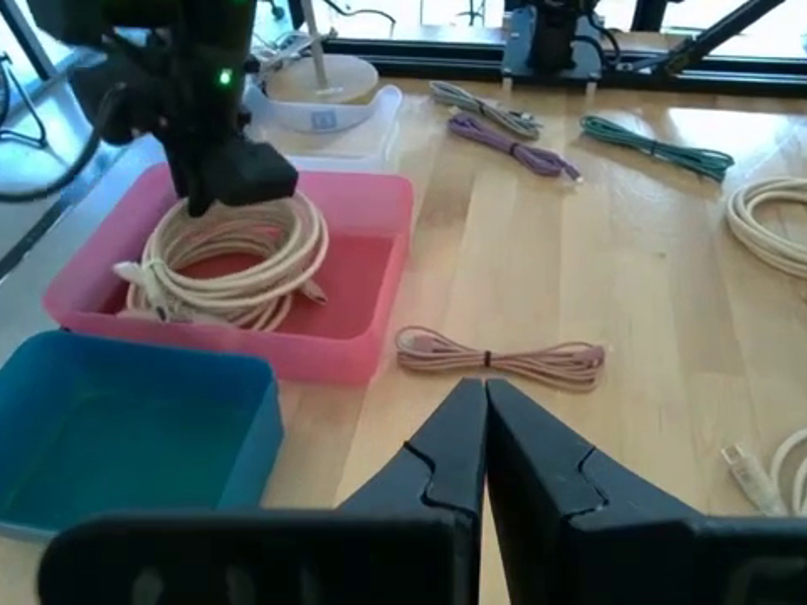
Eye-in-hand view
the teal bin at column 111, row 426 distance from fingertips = 38.3 centimeters.
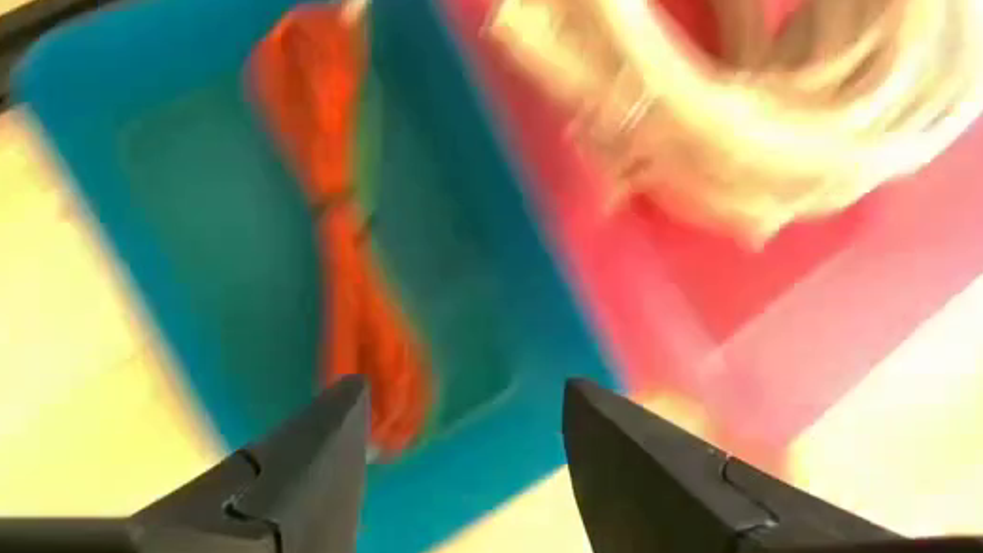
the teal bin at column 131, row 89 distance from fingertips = 17.2 centimeters.
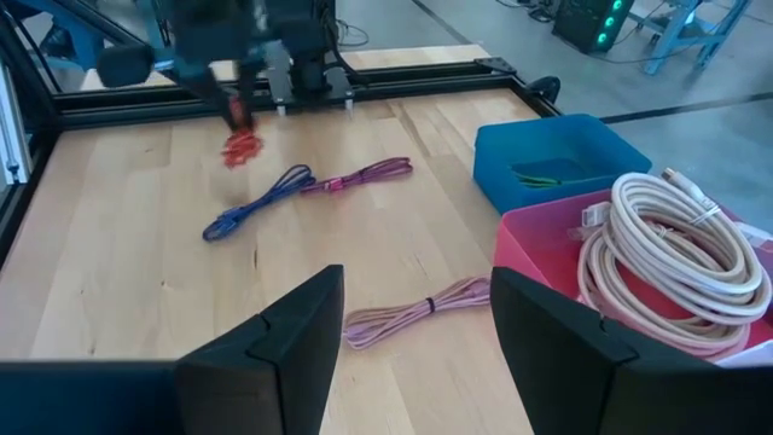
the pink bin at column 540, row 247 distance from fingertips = 35.9 centimeters.
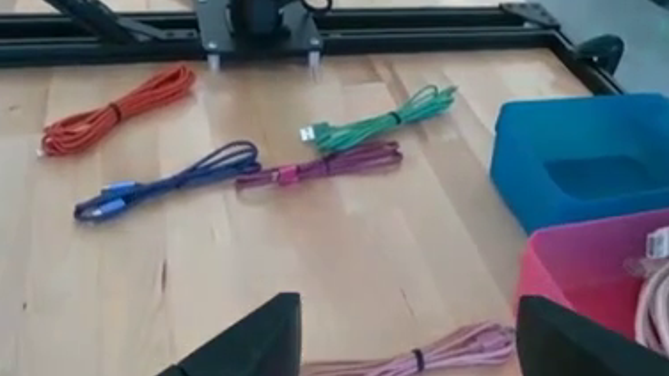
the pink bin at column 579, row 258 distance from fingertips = 33.7 centimeters.
